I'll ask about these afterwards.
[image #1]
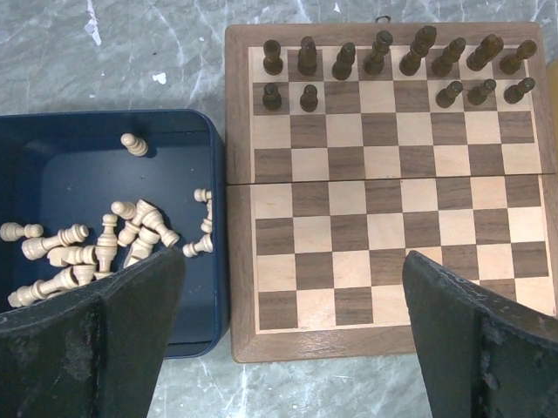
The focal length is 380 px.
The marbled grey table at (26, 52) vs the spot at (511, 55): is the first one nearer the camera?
No
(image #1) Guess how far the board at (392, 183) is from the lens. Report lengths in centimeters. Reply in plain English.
The board at (392, 183) sits about 31.2 centimetres away.
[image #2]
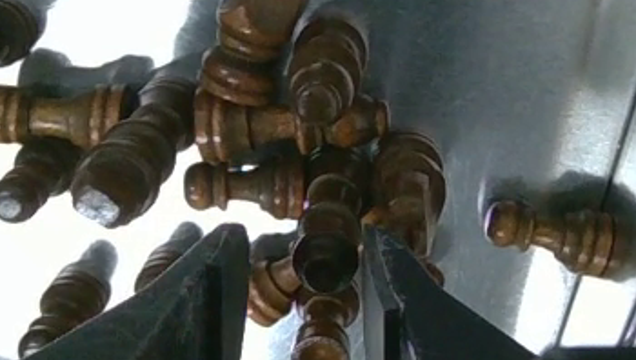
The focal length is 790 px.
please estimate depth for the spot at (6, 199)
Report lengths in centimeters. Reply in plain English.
Its depth is about 17.3 centimetres.
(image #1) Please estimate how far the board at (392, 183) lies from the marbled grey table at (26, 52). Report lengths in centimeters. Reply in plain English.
Looks like 35.3 centimetres.
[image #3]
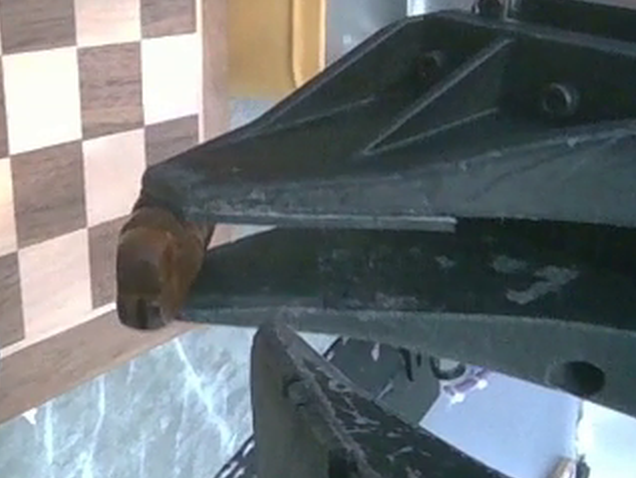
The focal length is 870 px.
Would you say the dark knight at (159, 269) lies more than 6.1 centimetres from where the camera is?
Yes
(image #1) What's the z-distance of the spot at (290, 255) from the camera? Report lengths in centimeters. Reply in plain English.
It's about 30.7 centimetres away.
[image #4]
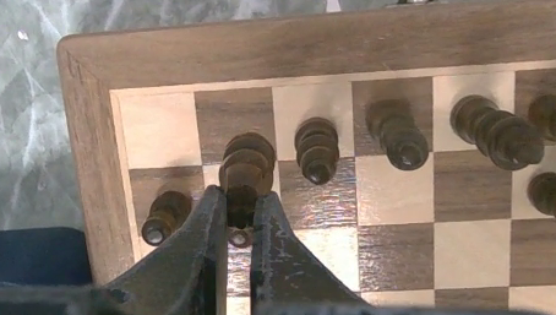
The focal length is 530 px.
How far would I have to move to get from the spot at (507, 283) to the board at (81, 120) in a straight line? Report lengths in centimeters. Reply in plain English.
Around 18.8 centimetres, point to point.
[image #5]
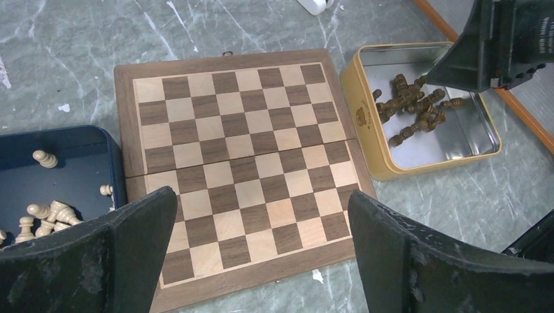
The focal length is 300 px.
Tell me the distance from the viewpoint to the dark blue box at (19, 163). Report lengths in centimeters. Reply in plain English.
Roughly 32.6 centimetres.
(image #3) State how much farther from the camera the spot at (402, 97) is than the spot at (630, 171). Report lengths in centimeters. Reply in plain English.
That's about 3.4 centimetres.
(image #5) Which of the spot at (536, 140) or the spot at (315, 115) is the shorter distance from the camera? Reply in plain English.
The spot at (315, 115), by the look of it.
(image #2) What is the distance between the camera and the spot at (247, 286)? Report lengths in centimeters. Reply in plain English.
It's roughly 17.5 centimetres from the lens.
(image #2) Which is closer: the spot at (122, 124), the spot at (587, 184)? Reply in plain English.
That's the spot at (122, 124).
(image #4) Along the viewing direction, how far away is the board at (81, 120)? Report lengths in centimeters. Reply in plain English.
It's roughly 21.2 centimetres from the lens.
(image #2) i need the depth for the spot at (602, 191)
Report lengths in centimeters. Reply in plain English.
Depth: 19.0 centimetres.
